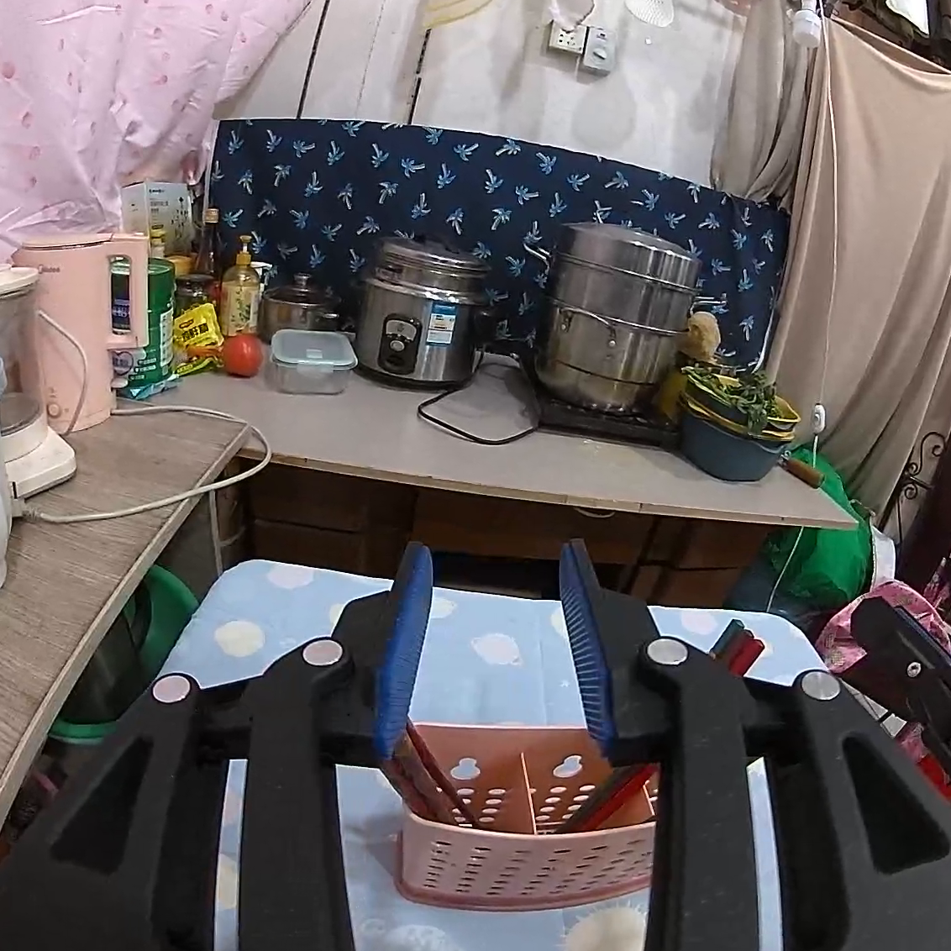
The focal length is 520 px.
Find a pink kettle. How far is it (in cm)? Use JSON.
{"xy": [93, 387], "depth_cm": 52.2}
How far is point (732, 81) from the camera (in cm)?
111.0
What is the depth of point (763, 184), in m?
1.11
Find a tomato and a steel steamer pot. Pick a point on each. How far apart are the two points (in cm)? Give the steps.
Tomato: pixel (242, 354), depth ≈ 84.2 cm
Steel steamer pot: pixel (620, 289), depth ≈ 83.8 cm
Gap across the image ≈ 67.1 cm
Depth gap = 84.2 - 83.8 = 0.4 cm
Straight-line distance = sqrt(gap across the image^2 + depth gap^2) = sqrt(67.1^2 + 0.4^2) = 67.1 cm
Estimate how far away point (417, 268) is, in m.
0.89
